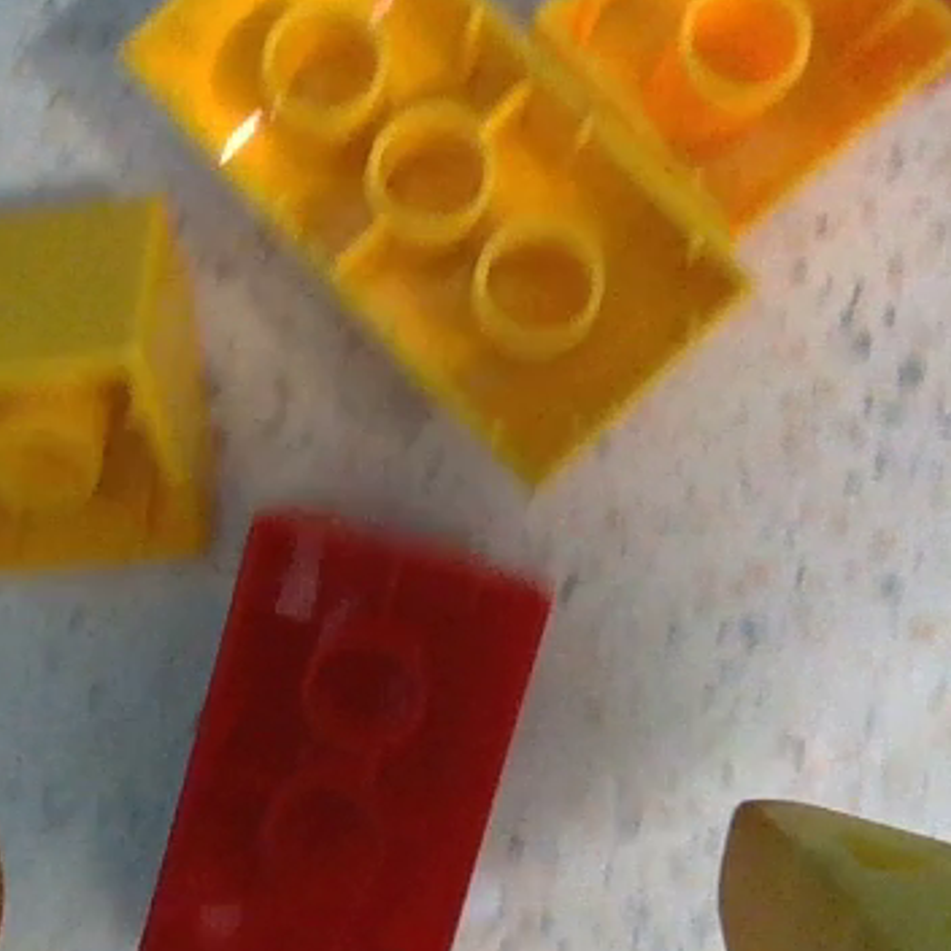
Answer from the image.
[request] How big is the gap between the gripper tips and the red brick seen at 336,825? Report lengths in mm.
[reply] about 17mm
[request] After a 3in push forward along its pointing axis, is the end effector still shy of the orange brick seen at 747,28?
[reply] no
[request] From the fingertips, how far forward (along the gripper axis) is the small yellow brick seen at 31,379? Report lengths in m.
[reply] about 0.029m
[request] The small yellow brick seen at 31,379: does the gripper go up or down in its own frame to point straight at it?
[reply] up
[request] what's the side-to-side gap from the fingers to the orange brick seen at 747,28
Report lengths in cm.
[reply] right 4.0cm
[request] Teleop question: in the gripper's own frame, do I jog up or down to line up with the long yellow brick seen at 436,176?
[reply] up
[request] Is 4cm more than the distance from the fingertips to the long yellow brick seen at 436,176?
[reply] no
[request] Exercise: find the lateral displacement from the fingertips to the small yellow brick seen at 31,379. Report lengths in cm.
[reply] left 3.2cm
